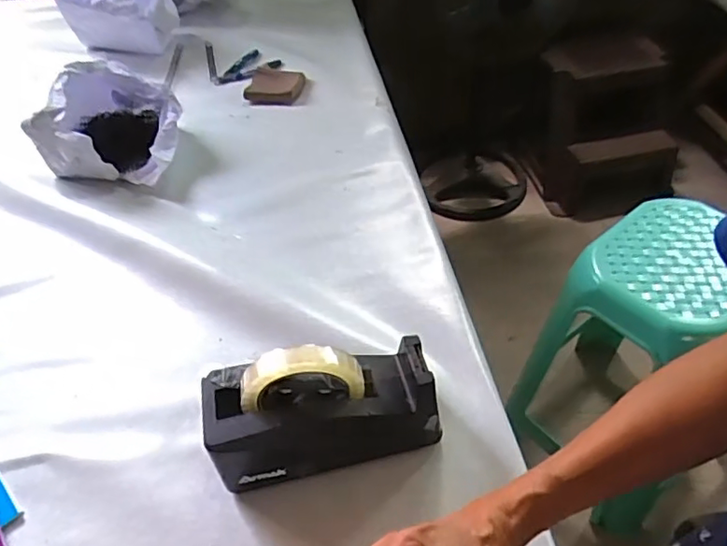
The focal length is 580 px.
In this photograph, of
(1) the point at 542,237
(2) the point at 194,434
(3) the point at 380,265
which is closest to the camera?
(2) the point at 194,434

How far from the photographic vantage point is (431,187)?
2.142 meters

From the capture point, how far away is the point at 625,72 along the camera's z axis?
1.971 meters

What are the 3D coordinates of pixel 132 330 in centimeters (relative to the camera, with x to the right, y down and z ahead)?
(-26.7, 6.6, 66.6)

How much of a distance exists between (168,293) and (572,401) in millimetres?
1247

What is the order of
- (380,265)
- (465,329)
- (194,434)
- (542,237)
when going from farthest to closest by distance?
(542,237), (380,265), (465,329), (194,434)

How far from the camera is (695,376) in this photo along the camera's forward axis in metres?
0.387

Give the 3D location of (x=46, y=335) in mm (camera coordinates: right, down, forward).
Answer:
(-373, 73, 679)

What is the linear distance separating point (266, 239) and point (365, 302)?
179 millimetres

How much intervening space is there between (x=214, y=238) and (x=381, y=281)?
0.769 feet

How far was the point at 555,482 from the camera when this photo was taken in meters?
0.376

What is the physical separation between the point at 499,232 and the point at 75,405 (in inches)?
65.27

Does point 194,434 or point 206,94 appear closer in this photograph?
point 194,434

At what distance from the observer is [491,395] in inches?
22.84

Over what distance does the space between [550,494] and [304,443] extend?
0.675 ft

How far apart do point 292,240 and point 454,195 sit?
1.446m

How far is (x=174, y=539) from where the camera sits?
1.646 feet

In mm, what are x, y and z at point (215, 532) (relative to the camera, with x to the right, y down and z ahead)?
(-129, 226, 503)

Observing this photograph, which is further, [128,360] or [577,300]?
[577,300]

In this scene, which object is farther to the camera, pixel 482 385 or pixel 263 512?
pixel 482 385

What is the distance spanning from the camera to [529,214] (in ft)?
7.020

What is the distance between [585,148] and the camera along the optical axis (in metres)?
2.019

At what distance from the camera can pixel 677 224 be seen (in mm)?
1106
